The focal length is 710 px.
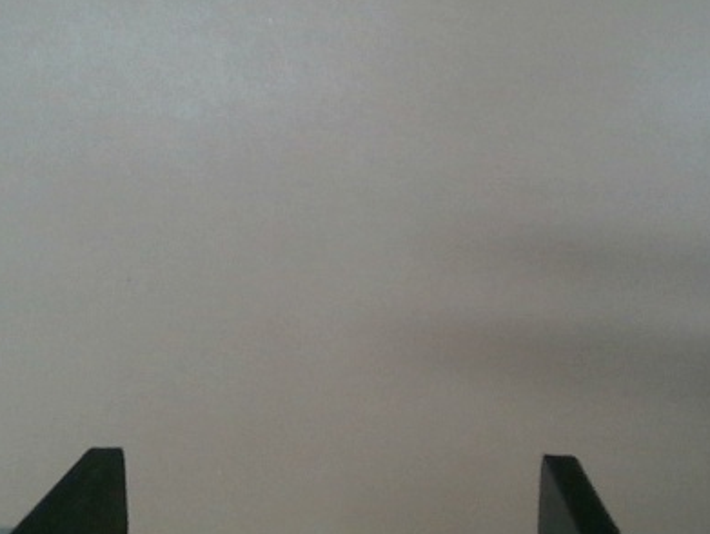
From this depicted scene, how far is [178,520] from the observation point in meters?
0.662

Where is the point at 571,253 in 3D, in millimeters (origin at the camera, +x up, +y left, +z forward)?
(12, -186, 600)

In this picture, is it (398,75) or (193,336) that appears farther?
(193,336)

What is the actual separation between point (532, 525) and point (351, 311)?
254mm

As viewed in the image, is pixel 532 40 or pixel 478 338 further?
pixel 478 338

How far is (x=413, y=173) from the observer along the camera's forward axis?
1.962ft

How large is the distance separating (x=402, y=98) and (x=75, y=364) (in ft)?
1.227

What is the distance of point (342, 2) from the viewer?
0.579 meters

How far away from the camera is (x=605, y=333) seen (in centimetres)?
60.9

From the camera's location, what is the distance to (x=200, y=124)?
602 mm

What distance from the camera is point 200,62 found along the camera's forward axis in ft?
1.946

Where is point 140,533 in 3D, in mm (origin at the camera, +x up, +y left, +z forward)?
(-245, 197, 667)

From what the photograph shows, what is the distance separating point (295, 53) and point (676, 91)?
12.71 inches

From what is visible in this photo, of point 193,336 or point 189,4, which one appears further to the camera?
point 193,336

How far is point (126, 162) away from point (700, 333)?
20.45 inches

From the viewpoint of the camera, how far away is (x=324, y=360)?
62.8 centimetres

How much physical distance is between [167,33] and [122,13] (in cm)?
4.2

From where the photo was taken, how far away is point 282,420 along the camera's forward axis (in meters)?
0.640

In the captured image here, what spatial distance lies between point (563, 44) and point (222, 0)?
289 mm

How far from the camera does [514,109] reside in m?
0.585

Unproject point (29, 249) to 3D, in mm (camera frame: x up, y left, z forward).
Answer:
(16, 287, 629)
